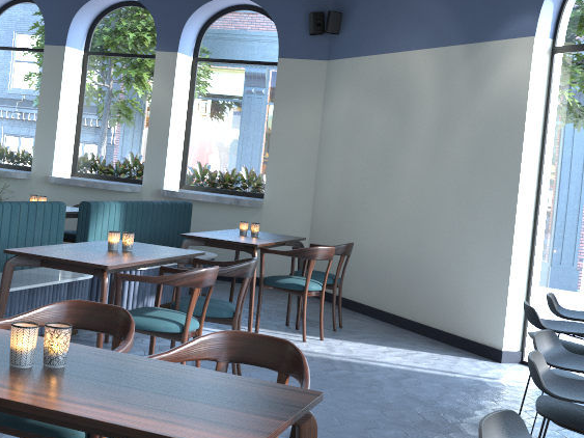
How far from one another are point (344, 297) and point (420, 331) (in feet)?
4.50

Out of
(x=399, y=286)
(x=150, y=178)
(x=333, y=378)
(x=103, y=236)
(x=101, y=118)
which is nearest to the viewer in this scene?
(x=333, y=378)

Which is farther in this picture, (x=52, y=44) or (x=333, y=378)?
(x=52, y=44)

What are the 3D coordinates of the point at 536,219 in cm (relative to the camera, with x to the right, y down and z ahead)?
(200, 0, 780)

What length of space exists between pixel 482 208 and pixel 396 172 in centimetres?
134

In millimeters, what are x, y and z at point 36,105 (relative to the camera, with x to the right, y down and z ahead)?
(-3477, -1543, 12234)

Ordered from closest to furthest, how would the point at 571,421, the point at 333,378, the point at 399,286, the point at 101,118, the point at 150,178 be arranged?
the point at 571,421, the point at 333,378, the point at 399,286, the point at 150,178, the point at 101,118

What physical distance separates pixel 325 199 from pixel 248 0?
2610 millimetres

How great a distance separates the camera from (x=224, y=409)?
2.41m

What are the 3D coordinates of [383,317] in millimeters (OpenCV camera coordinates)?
(885, 956, 9261)

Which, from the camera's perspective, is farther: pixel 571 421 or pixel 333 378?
pixel 333 378

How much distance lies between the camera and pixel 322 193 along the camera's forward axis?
34.4ft

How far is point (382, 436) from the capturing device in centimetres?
516

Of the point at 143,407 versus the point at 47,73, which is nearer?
the point at 143,407

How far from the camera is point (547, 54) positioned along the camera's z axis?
7.73 m

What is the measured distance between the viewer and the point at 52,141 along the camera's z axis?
38.1 ft

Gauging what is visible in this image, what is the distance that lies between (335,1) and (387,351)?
4.52 meters

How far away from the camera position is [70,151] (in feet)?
39.3

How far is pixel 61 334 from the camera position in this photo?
102 inches

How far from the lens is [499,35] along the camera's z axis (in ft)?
26.3

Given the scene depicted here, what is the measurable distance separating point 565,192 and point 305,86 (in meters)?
3.90

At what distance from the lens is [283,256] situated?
1076 cm

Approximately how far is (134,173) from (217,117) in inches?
53.2
